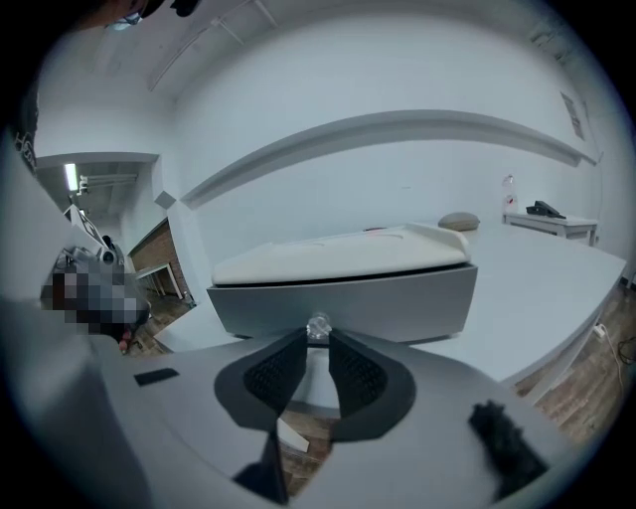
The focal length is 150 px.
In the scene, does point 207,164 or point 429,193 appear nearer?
point 429,193

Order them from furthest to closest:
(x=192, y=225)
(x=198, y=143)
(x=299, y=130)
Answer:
(x=192, y=225) → (x=198, y=143) → (x=299, y=130)

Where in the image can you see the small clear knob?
[318, 325]

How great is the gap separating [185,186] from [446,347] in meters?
1.999

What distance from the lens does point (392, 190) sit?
0.880 metres

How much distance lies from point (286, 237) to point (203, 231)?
1059mm

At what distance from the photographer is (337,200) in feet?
3.231

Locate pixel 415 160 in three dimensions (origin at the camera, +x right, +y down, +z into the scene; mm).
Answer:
(632, -605, 783)

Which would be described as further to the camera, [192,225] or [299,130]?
[192,225]

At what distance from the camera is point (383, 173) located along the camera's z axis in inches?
34.02

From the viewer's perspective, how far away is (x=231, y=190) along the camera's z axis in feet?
3.838

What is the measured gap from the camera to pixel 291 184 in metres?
1.029

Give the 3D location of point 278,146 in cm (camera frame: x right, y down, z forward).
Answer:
(-28.1, -75.3, 90.8)

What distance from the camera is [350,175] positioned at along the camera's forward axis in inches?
36.16

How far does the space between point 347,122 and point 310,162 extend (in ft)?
1.169

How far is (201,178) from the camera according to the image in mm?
1094

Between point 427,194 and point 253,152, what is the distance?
123.0 cm

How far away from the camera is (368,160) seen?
0.862m
